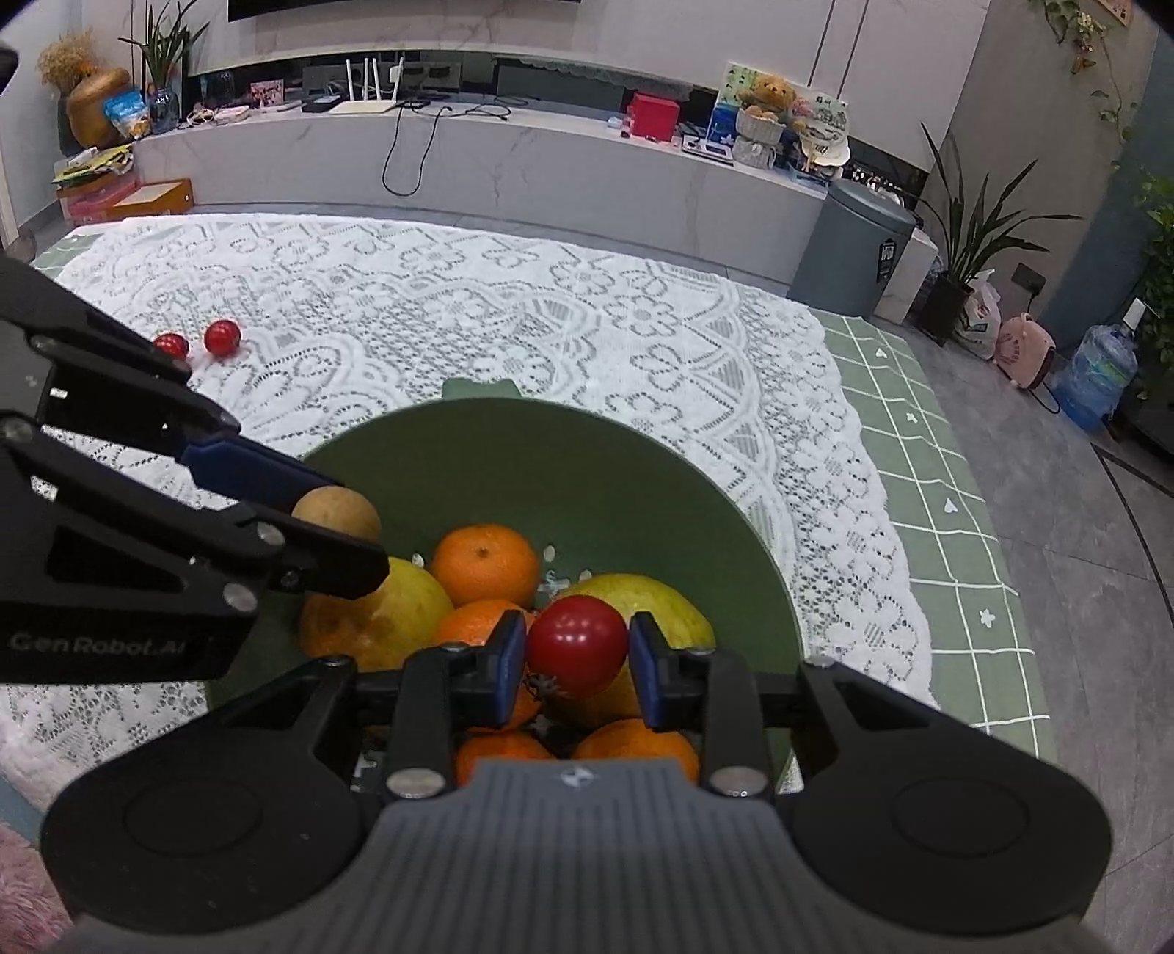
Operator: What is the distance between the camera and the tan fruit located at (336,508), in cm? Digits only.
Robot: 14.7
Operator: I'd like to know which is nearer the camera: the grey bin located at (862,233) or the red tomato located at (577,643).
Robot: red tomato
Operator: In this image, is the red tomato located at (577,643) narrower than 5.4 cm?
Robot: Yes
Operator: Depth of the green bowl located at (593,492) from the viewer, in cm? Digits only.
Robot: 23.8
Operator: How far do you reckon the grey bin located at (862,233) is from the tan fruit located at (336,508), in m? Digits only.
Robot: 1.388
